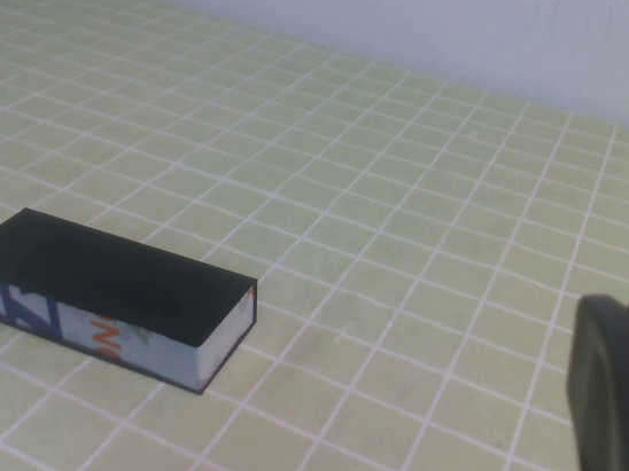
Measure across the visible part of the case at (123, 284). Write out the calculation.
Actual span ≈ 7.6 cm
Edges: (101, 358), (137, 242)
Span in pixels = √((137 - 101)² + (358 - 242)²) = 121 px
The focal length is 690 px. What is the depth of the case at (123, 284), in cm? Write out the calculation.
Depth = focal length · actual span / span in pixels = 690 · 7.6 / 121 = 43.3 cm
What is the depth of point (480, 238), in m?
0.56
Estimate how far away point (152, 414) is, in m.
0.39
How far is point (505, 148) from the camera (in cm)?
69.4
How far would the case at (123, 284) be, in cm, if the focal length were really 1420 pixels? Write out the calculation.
Depth = focal length · actual span / span in pixels = 1420 · 7.6 / 121 = 89.2 cm
